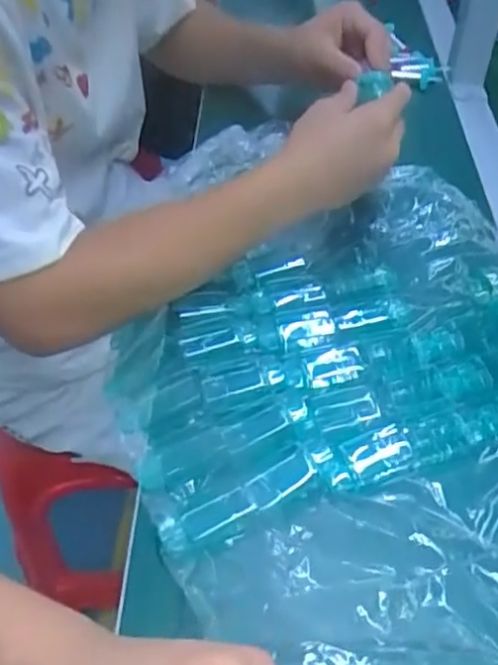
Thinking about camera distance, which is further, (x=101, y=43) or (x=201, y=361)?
(x=101, y=43)

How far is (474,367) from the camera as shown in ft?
1.58

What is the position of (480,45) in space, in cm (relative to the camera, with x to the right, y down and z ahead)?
(27.8, -34.4, 76.8)

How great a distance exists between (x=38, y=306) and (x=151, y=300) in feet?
0.26

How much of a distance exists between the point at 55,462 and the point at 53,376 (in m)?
0.19

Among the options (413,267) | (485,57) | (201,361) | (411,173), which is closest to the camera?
(201,361)

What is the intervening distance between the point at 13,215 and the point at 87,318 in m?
0.08

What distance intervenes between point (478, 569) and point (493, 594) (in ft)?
0.05

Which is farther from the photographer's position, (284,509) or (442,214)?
(442,214)

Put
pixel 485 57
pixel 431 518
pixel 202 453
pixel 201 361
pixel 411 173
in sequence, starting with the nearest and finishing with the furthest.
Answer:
pixel 431 518 → pixel 202 453 → pixel 201 361 → pixel 411 173 → pixel 485 57

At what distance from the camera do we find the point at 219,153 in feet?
2.18

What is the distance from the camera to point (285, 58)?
0.69 metres

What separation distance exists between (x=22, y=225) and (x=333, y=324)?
0.23 metres

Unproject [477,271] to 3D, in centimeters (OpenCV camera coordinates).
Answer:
(19.3, -5.2, 53.7)

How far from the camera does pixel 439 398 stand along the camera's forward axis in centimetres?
45.7

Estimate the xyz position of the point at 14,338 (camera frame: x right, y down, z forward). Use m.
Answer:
(-0.170, 0.005, 0.489)

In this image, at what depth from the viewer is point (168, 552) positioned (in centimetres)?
38.7

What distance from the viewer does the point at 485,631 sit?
33.3cm

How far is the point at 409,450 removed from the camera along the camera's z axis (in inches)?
16.81

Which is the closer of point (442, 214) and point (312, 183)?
point (312, 183)

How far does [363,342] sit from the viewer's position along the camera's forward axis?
1.630 feet

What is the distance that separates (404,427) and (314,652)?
0.577 feet

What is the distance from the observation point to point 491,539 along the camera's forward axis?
14.94 inches
